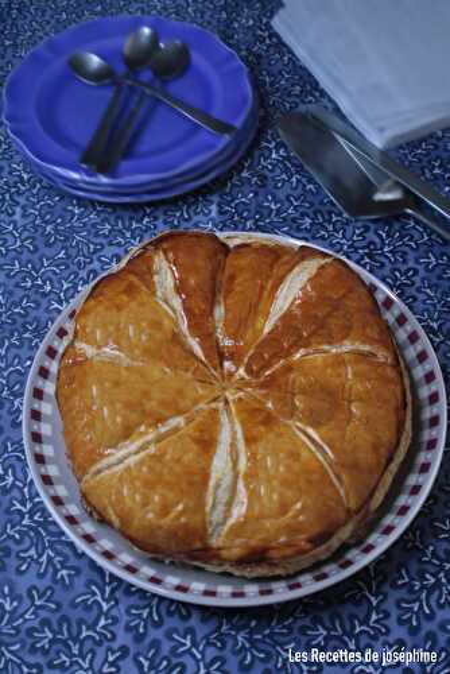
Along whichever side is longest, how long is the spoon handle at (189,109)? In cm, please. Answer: 9.9 cm
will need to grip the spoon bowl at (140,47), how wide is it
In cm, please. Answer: 2.6 cm
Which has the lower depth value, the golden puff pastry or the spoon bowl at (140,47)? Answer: The golden puff pastry
